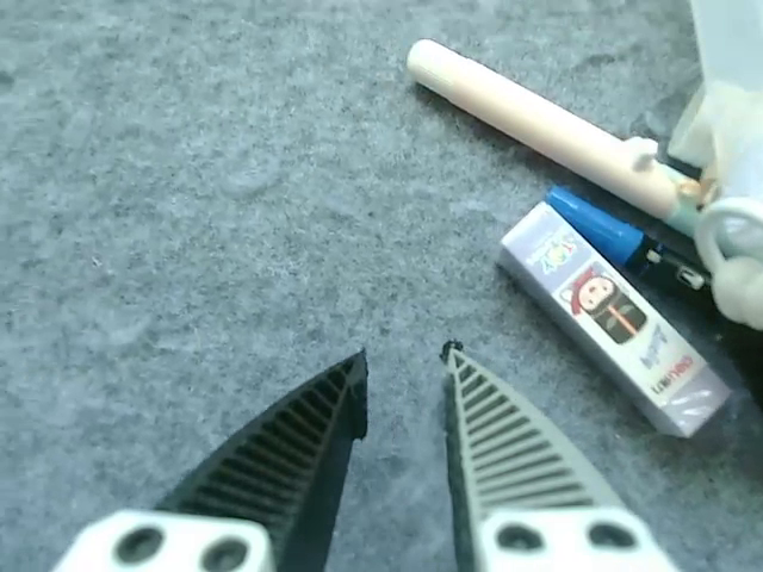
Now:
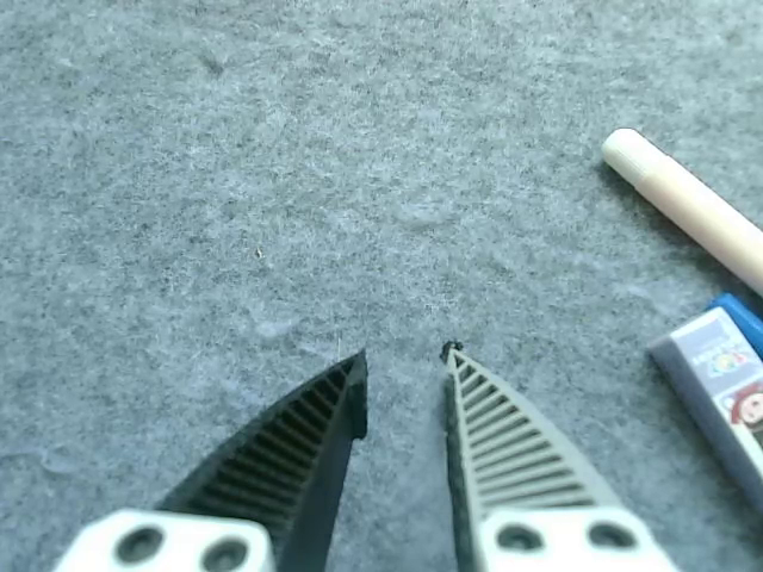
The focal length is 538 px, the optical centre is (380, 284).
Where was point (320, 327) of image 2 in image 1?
[174, 321]
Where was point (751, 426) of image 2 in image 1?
[592, 312]
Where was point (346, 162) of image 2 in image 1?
[162, 145]
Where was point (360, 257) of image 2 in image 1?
[199, 241]
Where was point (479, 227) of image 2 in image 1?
[309, 179]
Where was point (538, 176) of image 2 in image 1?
[356, 112]
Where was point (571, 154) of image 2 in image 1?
[384, 80]
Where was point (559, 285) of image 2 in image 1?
[400, 218]
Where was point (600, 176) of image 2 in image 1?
[416, 98]
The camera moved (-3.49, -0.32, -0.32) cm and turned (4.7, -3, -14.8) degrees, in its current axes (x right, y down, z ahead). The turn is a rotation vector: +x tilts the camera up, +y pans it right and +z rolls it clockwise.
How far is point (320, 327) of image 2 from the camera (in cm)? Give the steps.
Same point in image 1: (174, 321)
Lens distortion: small
Corrected for the turn = (174, 321) rotated by (-4.7, 3, 14.8) degrees = (196, 314)
Disparity in x = 196 - 320 = -124 px
Pixels from centre = 196 - 380 = -184 px
Depth = (focal length * move right - pixels from centre * move ahead) / disparity = (538 * (-3.49) - (-184) * (-0.32)) / (-124) = (-1877.62 - 58.88) / (-124) = -1936.5 / (-124) = 15.6 cm
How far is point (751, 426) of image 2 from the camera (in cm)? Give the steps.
Same point in image 1: (592, 312)
Lens distortion: small
Corrected for the turn = (592, 312) rotated by (-4.7, 3, 14.8) degrees = (607, 416)
Disparity in x = 607 - 751 = -144 px
Pixels from centre = 607 - 380 = 227 px
Depth = (focal length * move right - pixels from centre * move ahead) / disparity = (538 * (-3.49) - 227 * (-0.32)) / (-144) = (-1877.62 - (-72.64)) / (-144) = -1804.98 / (-144) = 12.5 cm
